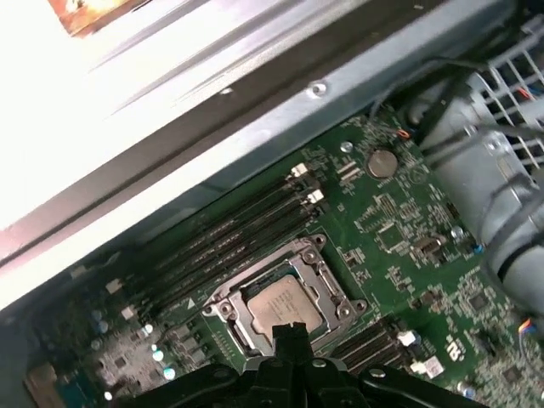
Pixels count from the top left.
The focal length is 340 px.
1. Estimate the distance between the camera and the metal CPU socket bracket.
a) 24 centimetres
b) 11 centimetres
a) 24 centimetres
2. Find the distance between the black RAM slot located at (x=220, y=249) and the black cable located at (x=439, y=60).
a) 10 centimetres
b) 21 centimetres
b) 21 centimetres
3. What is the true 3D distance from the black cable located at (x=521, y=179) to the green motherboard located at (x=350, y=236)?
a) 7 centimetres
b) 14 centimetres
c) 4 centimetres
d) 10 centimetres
b) 14 centimetres
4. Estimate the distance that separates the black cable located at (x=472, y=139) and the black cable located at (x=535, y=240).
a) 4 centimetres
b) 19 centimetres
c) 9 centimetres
c) 9 centimetres
